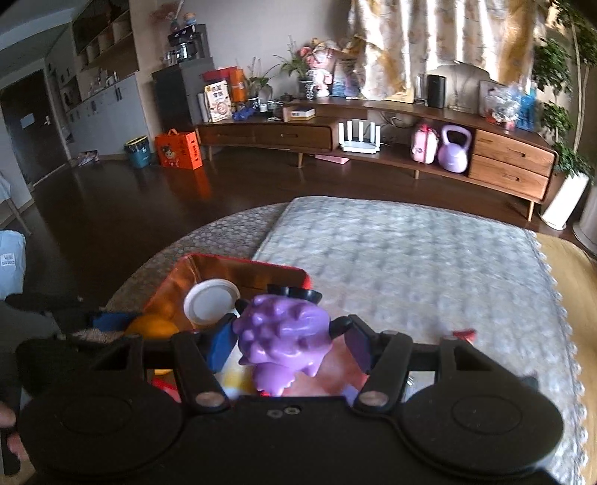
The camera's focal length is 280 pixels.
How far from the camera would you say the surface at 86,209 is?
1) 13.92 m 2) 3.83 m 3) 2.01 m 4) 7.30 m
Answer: 3
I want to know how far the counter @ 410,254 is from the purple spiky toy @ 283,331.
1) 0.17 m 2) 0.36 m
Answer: 2
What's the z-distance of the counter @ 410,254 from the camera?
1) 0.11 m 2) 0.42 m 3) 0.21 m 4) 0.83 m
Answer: 2
